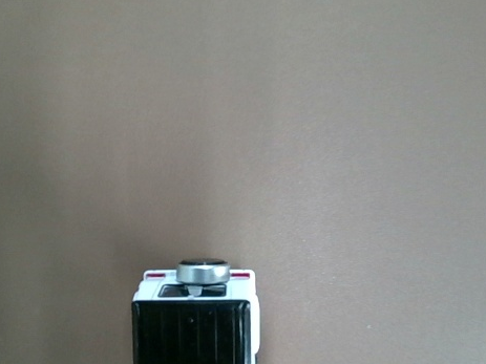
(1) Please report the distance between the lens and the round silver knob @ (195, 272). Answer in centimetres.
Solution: 16 centimeters or so.
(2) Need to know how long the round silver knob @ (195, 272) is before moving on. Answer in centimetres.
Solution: Looks like 2 centimeters.
